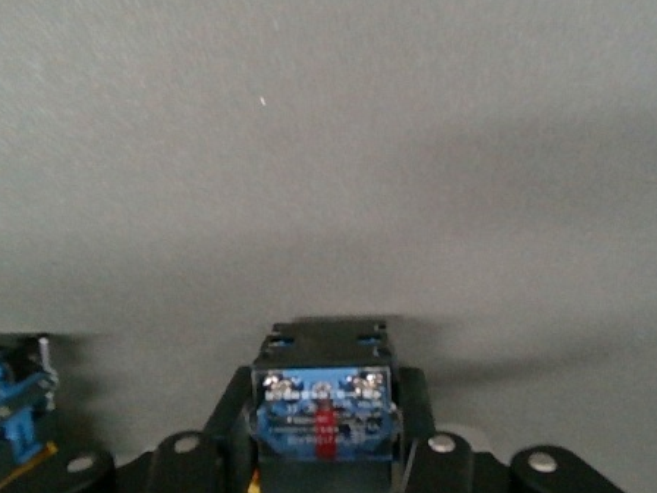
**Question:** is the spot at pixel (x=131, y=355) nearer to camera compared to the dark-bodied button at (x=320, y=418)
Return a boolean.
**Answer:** False

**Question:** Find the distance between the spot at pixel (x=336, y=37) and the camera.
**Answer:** 14.9 centimetres

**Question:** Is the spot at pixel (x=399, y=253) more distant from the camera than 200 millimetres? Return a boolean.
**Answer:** False

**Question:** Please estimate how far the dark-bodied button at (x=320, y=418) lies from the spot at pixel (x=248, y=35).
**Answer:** 10.2 centimetres

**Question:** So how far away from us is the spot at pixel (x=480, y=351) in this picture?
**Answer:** 16.7 centimetres

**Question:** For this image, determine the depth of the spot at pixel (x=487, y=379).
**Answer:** 16.9 centimetres

